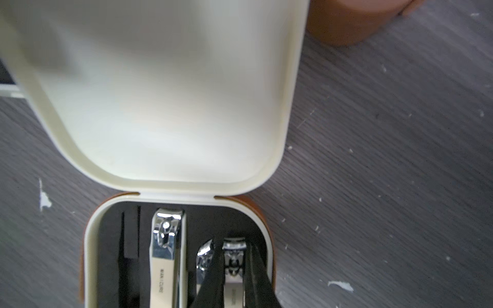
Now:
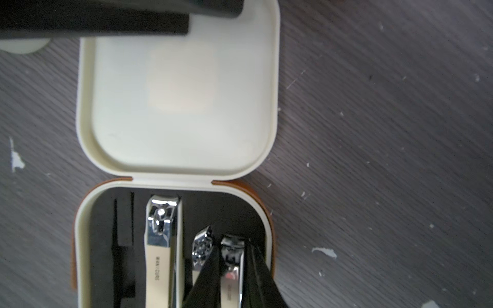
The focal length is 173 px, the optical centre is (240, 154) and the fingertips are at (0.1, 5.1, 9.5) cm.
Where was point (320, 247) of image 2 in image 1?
[336, 281]
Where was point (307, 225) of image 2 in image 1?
[322, 259]
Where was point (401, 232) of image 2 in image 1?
[417, 264]
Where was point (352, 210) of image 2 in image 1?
[366, 243]
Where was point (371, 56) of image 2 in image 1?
[376, 96]
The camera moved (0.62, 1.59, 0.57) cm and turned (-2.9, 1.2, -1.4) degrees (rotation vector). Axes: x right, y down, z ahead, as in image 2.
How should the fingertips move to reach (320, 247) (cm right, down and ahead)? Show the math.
In image 1: (336, 281)
Lens distortion: small, but non-square pixels can throw off triangulation
Depth ≈ 10.7 cm
Right of the camera ≈ 5.0 cm
Down from the camera ≈ 5.4 cm
Offset = (right, down, depth) - fingertips = (5.0, 5.4, 10.7) - (0.1, 5.1, 9.5) = (4.9, 0.3, 1.2) cm
Would closing now pinch that exact spot? maybe
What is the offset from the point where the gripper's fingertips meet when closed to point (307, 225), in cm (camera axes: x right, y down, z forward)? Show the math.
In image 1: (322, 259)
Lens distortion: small, but non-square pixels can throw off triangulation
Depth ≈ 10.6 cm
Right of the camera ≈ 4.1 cm
Down from the camera ≈ 4.1 cm
Offset = (right, down, depth) - fingertips = (4.1, 4.1, 10.6) - (0.1, 5.1, 9.5) = (4.0, -1.0, 1.1) cm
Would closing now pinch that exact spot? maybe
